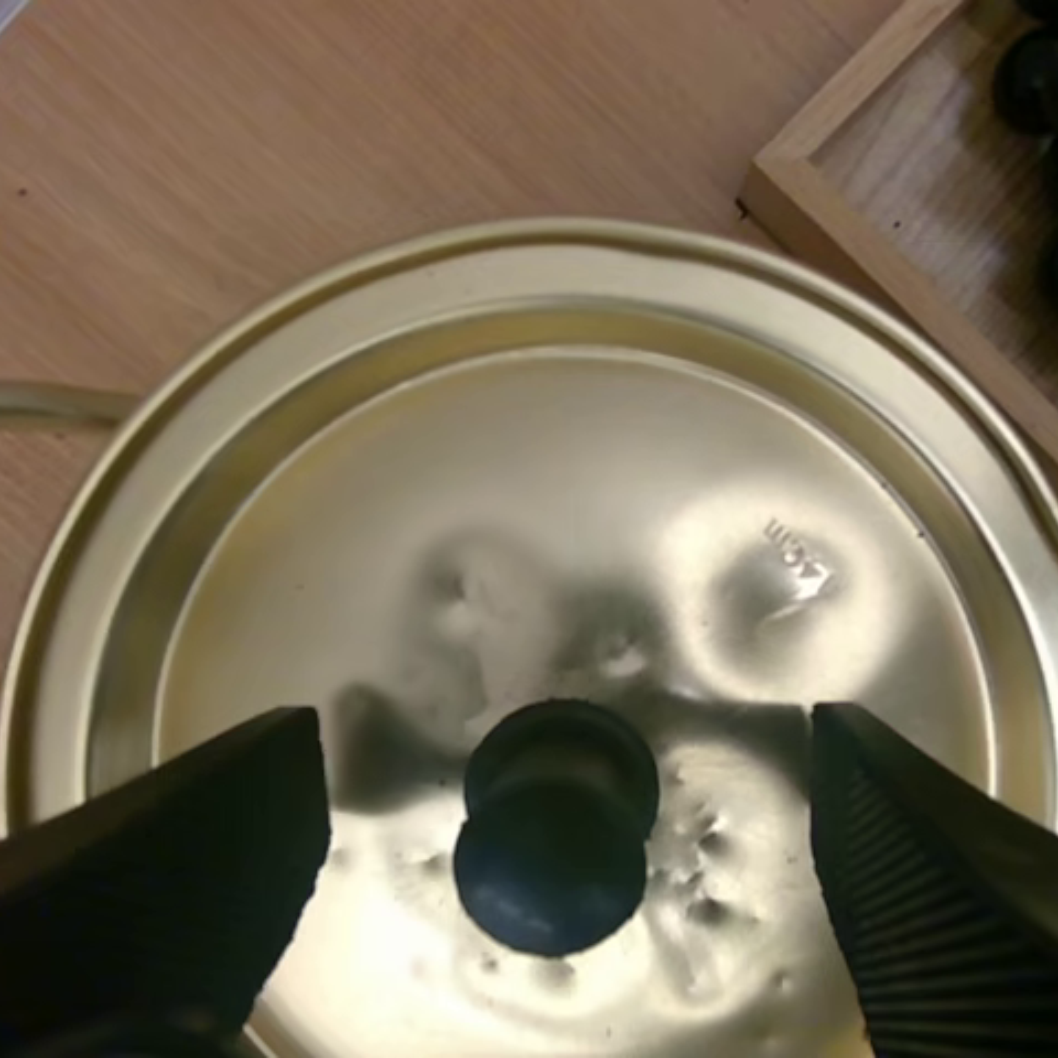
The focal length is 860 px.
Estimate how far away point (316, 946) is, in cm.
13.0
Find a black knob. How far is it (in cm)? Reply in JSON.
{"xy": [560, 781], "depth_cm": 10.4}
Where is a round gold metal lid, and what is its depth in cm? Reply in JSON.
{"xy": [629, 468], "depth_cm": 12.9}
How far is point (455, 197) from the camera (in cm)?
19.6
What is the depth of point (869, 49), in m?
0.17
